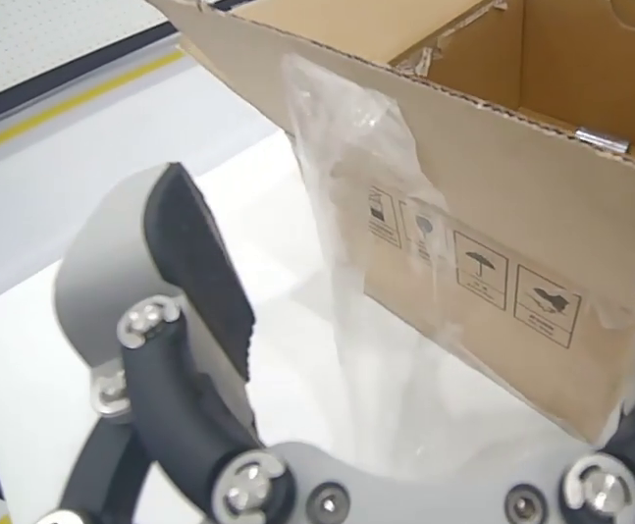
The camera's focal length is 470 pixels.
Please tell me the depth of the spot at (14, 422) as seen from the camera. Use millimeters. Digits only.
425
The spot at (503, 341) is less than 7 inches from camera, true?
no
